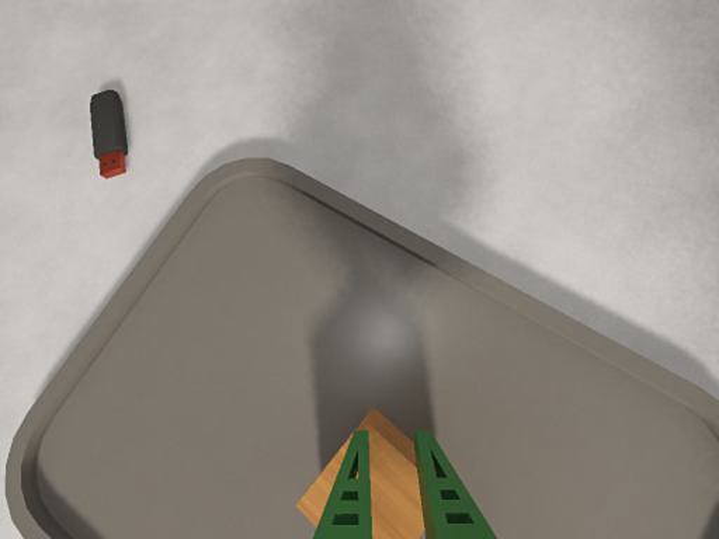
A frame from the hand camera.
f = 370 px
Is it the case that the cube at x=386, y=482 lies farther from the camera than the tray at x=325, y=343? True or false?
False.
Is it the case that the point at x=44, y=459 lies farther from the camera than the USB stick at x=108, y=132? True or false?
False.
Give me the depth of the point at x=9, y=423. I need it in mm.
175
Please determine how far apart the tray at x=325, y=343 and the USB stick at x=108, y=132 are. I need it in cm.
16.4
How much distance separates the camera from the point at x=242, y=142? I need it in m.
0.196
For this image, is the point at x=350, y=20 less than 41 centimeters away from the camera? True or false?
True.
